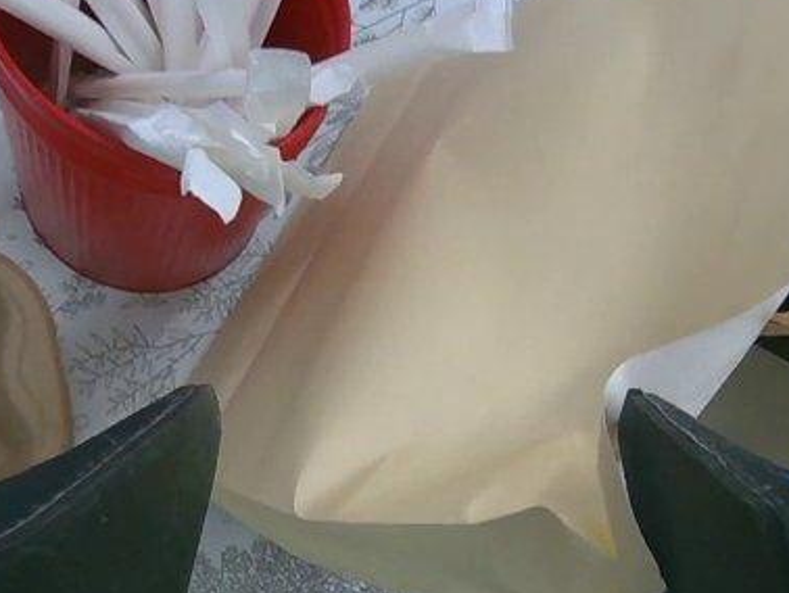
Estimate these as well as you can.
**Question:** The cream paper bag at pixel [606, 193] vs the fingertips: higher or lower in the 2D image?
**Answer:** higher

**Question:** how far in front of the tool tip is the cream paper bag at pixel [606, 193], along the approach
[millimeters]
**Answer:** 64 millimeters

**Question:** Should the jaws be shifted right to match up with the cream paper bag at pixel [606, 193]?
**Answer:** yes

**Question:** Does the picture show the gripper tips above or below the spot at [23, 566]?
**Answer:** above

